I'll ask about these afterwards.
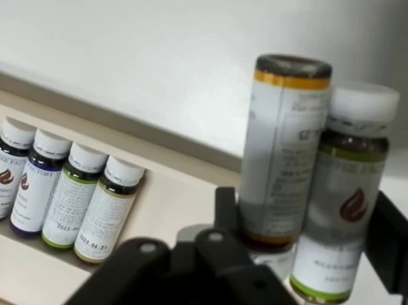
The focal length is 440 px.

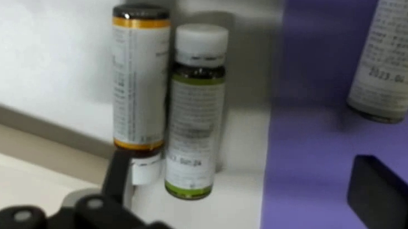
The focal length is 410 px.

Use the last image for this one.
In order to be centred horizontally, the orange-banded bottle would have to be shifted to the right.
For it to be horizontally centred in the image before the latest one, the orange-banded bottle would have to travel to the left.
